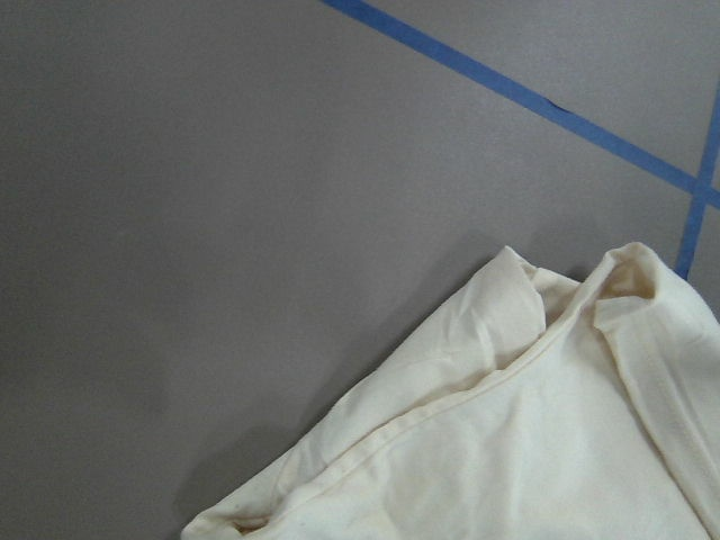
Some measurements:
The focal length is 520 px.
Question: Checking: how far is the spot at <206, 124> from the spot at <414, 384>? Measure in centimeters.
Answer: 13.8 centimeters

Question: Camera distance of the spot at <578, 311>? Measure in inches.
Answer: 9.2 inches

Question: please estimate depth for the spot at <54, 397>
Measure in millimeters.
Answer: 196 millimeters

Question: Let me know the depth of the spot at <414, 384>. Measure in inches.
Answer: 8.5 inches

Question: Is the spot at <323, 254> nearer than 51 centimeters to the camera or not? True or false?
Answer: True

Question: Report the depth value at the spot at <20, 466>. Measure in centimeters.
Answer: 19.1 centimeters

